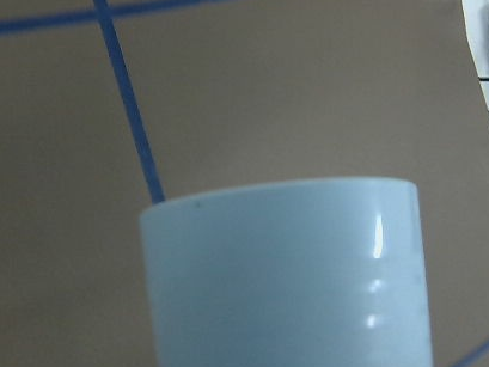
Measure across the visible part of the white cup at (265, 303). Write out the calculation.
Real size ≈ 6.1 cm
Edges: (152, 312), (425, 291)
Size in pixels = √((425 − 152)² + (312 − 291)²) = 274 px
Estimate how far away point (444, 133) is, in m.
0.575
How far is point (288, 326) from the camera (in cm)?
10.6
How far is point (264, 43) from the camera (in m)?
0.471
